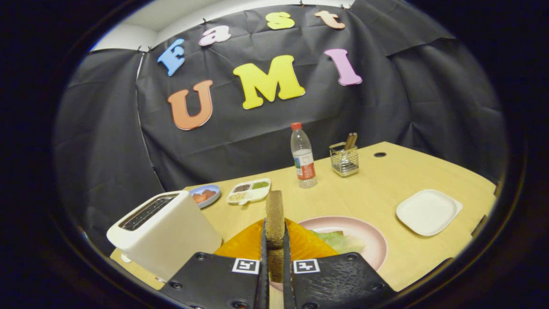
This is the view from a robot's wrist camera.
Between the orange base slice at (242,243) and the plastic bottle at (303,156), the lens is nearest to the orange base slice.
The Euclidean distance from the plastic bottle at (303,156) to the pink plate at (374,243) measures 33.9 centimeters.
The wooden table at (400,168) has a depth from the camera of 38.6 centimeters.
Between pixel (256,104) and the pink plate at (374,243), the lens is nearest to the pink plate at (374,243).
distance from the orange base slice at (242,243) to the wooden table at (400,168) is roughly 54.3 centimeters
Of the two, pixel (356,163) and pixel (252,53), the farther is pixel (252,53).
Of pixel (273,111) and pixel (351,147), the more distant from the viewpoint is pixel (273,111).
